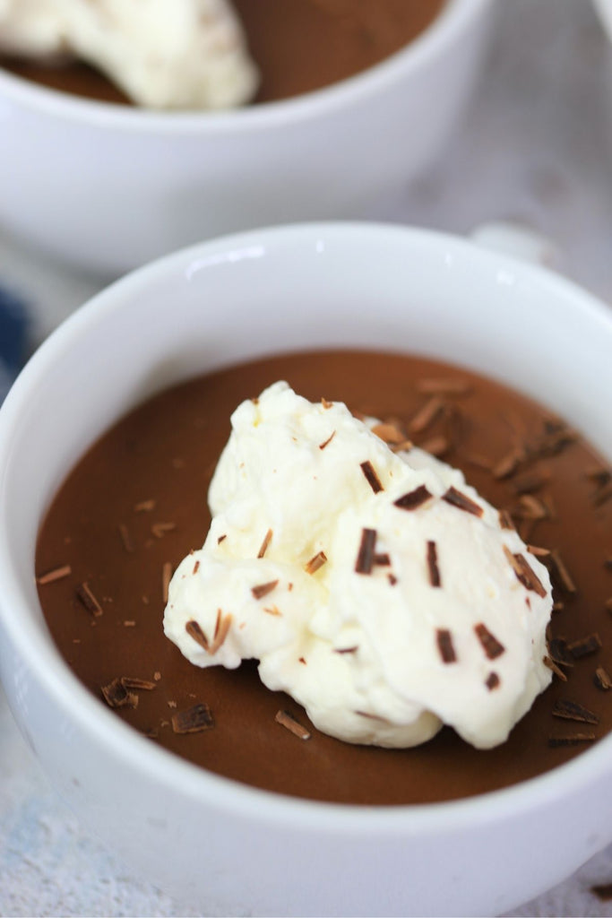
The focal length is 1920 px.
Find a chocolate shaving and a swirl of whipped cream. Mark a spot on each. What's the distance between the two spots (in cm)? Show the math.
Chocolate shaving: at (444, 386), depth ≈ 30.8 cm
Swirl of whipped cream: at (362, 580), depth ≈ 25.0 cm
Difference across the image ≈ 3.1 cm
Depth difference = 30.8 - 25.0 = 5.8 cm
Total distance = √(difference across the image² + depth difference²) = √(3.1² + 5.8²) = 6.6 cm
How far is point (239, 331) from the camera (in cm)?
30.7
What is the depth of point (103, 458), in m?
0.293
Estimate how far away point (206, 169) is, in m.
0.322
